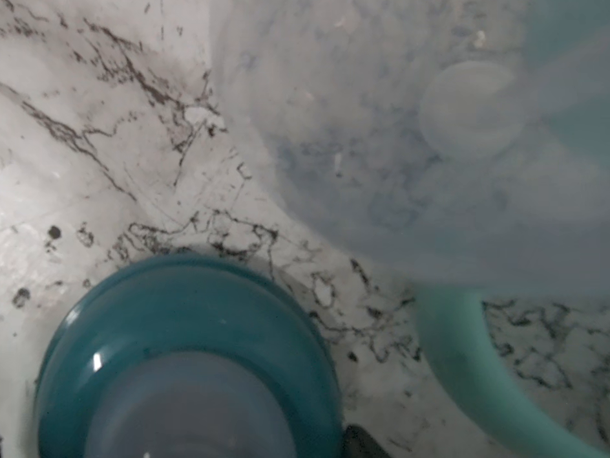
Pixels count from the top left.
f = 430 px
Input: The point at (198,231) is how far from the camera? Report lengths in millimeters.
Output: About 102 millimeters
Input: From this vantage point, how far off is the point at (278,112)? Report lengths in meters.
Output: About 0.105 meters
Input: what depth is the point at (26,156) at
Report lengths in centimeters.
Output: About 8.9 centimeters
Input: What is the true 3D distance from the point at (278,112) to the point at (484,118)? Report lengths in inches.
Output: About 1.9 inches
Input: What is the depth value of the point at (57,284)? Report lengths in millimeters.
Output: About 93 millimeters
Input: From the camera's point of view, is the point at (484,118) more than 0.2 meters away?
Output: Nope
